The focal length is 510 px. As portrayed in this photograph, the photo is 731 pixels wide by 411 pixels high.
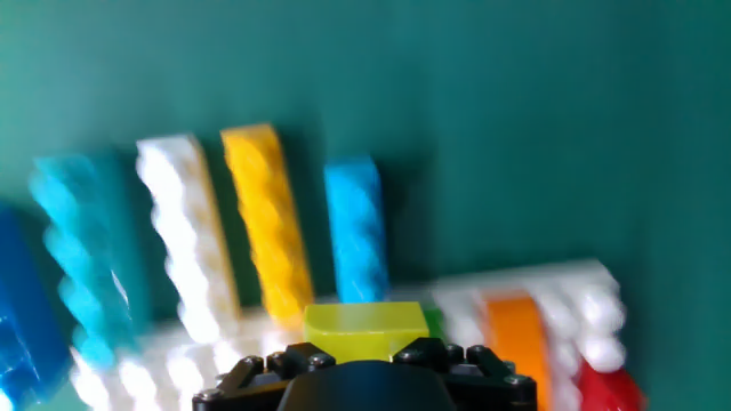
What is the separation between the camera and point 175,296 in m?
0.375

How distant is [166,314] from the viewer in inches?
14.89

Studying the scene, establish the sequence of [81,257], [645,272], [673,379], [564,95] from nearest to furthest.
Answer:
[81,257] → [564,95] → [645,272] → [673,379]

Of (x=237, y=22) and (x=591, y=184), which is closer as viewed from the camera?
(x=237, y=22)

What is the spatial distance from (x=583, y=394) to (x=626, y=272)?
0.096 meters

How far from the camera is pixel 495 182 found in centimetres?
36.5

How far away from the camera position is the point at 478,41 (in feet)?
1.109

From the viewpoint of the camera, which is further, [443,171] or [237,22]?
[443,171]

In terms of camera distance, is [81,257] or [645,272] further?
[645,272]

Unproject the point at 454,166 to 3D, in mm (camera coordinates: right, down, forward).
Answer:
(59, -33, 361)

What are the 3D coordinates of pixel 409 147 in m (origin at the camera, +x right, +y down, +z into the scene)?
(0.027, -0.045, 0.356)

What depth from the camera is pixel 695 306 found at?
1.304 feet

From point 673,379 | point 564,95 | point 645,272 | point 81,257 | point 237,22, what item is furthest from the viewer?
point 673,379

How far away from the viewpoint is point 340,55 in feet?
1.105

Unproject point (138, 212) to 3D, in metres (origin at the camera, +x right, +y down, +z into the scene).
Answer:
(-0.160, 0.000, 0.359)

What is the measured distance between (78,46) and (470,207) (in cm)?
27.9

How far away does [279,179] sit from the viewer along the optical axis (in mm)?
335

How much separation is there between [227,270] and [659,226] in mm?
314

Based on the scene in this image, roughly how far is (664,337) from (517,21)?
0.267 meters

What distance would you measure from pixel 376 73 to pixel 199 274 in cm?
17.4

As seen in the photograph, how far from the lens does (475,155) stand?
0.359m

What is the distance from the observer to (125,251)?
34.2 cm
